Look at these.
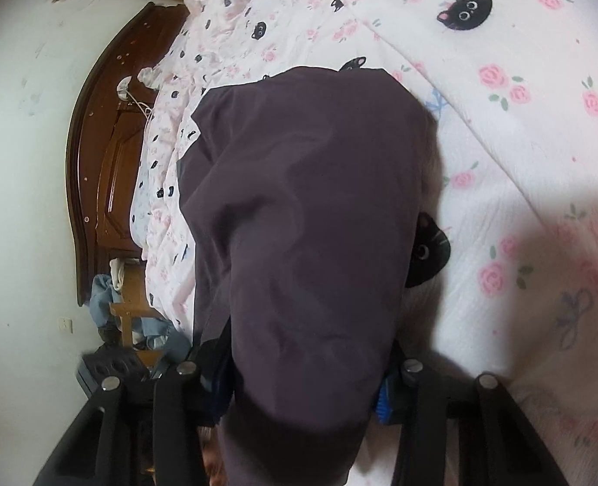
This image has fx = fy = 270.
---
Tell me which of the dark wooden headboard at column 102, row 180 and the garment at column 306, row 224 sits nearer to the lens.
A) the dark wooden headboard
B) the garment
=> B) the garment
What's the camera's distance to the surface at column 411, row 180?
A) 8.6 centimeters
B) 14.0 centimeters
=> A) 8.6 centimeters
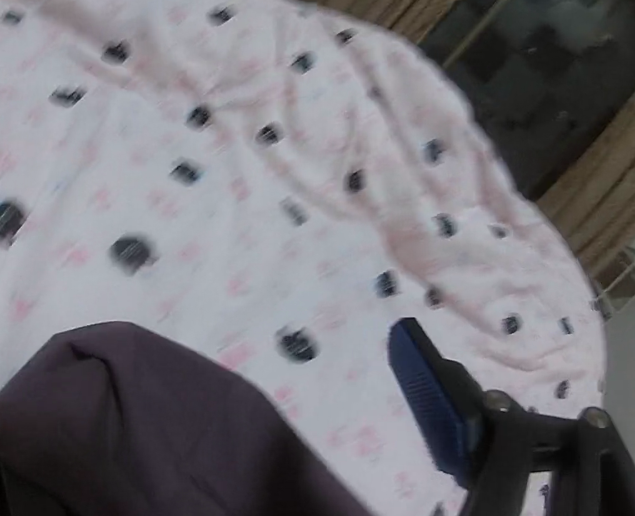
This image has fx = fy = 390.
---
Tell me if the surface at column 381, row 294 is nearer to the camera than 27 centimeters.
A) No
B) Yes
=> A) No
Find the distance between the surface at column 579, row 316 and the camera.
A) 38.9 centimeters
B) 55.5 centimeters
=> B) 55.5 centimeters
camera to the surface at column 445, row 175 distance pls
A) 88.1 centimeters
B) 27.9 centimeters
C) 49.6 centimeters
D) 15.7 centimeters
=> C) 49.6 centimeters
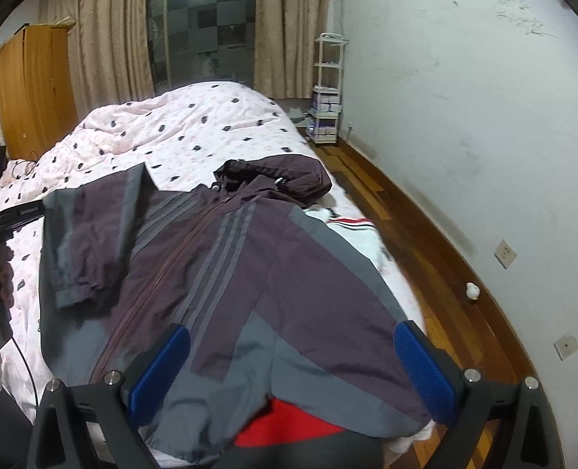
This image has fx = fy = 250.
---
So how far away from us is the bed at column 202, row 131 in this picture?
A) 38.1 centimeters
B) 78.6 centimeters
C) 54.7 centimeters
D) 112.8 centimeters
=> B) 78.6 centimeters
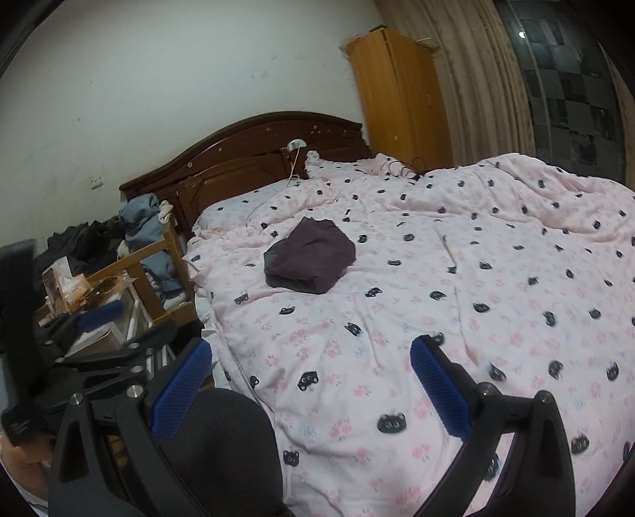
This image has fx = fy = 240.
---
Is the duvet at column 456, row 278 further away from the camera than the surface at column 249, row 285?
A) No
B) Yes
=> A) No
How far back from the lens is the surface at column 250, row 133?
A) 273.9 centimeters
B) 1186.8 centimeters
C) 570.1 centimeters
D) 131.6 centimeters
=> D) 131.6 centimeters
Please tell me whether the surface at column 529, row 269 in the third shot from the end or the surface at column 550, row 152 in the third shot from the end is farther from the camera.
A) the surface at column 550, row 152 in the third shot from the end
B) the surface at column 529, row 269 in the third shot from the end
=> A) the surface at column 550, row 152 in the third shot from the end
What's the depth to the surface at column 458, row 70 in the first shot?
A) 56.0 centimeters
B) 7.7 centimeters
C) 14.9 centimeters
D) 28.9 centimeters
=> B) 7.7 centimeters
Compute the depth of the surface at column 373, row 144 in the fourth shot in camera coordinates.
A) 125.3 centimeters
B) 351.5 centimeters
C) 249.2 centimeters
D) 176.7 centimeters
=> D) 176.7 centimeters
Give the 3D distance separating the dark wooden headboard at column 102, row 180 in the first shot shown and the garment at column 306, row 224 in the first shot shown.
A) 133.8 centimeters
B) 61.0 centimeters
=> A) 133.8 centimeters
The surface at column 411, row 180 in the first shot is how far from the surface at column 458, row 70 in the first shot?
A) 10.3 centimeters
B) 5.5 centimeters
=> B) 5.5 centimeters
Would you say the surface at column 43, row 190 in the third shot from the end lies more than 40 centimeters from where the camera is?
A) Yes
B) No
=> B) No
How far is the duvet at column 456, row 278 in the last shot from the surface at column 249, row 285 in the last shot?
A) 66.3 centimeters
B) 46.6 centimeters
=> B) 46.6 centimeters
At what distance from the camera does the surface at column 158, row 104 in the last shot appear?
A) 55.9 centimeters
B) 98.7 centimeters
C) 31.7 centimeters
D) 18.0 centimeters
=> B) 98.7 centimeters
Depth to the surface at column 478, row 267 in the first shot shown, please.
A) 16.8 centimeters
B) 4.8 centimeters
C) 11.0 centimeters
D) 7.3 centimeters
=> D) 7.3 centimeters
